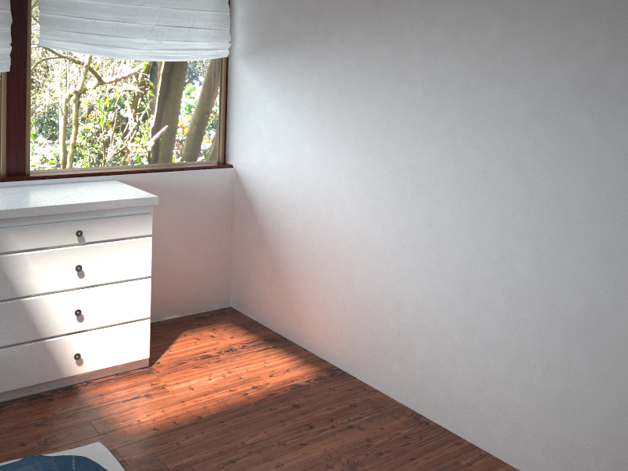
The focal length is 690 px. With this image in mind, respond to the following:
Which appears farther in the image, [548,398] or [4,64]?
[4,64]

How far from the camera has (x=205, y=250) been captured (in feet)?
14.4

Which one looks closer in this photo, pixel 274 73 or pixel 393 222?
pixel 393 222

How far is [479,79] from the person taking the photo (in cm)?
277

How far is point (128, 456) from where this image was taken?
113 inches

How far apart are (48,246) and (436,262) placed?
175 centimetres

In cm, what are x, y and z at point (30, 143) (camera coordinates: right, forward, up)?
(-154, 370, 49)

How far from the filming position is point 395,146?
126 inches

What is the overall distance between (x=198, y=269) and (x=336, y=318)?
3.57 ft

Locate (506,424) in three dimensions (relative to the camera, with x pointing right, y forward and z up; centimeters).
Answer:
(77, 291, -74)

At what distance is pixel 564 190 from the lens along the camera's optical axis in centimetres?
254

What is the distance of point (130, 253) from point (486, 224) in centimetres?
172

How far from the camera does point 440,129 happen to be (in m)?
2.97

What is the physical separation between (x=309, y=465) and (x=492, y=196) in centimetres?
128

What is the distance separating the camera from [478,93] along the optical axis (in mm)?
2778

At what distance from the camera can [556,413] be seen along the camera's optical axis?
271 cm

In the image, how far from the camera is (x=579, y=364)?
8.53 feet

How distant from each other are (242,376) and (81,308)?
2.82ft

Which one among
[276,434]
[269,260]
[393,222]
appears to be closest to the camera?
[276,434]

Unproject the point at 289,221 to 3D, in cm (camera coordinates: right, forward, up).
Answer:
(-14, 396, 8)

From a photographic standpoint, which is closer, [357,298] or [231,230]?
[357,298]

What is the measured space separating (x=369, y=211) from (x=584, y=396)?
4.16 feet

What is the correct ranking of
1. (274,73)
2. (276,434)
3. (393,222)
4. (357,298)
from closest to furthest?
(276,434)
(393,222)
(357,298)
(274,73)
